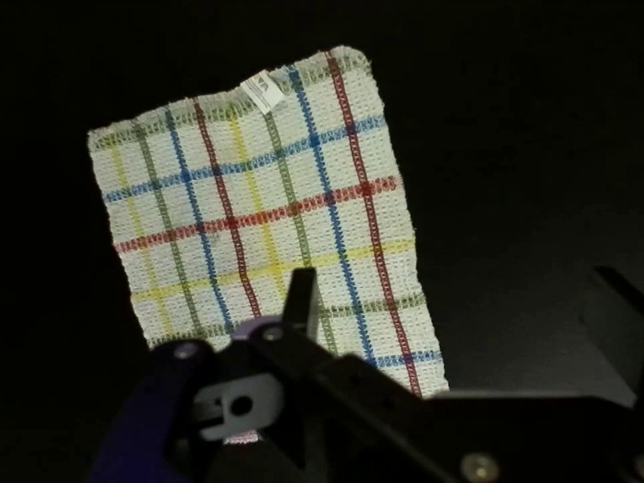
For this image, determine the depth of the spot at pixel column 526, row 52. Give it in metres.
0.321 metres
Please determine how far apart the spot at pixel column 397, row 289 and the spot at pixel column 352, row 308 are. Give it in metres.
0.040 metres
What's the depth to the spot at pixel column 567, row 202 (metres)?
0.327 metres
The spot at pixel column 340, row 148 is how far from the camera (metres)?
0.373 metres
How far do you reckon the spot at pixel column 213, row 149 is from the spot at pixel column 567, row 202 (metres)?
0.271 metres
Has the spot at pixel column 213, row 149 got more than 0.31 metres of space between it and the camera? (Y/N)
Y
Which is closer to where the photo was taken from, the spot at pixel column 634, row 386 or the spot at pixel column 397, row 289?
the spot at pixel column 634, row 386
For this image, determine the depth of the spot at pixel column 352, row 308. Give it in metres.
0.390 metres
